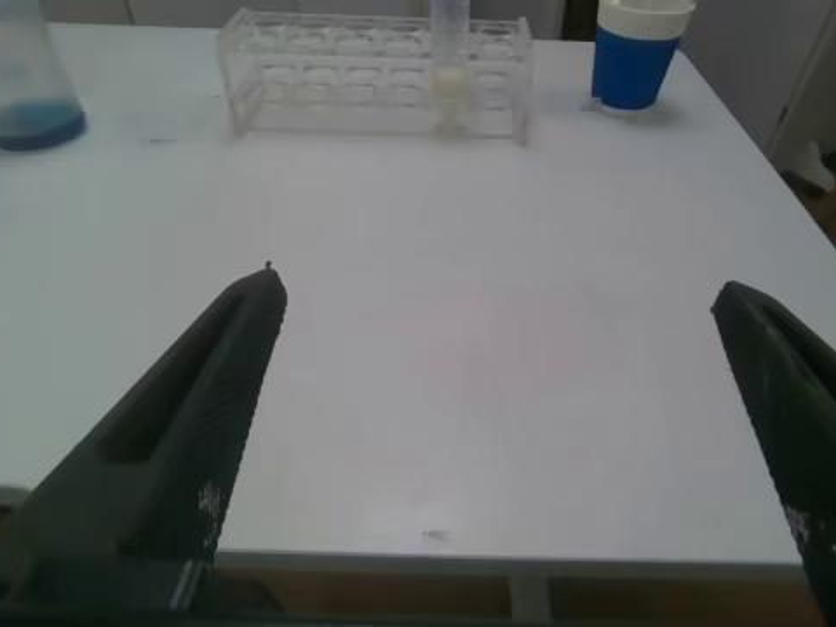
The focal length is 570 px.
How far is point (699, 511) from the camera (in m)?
0.239
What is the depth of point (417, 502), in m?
0.239
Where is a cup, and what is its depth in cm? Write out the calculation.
Position in the image: (640, 32)
Edge pixels: (596, 52), (671, 59)
Size in the image = sqrt((671 - 596)**2 + (59 - 52)**2) = 75 px
True size ~ 6.2 cm
Depth = focal length * true size / size in the image = 570 * 6.2 / 75 = 47.1 cm
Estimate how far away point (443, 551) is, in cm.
22.4
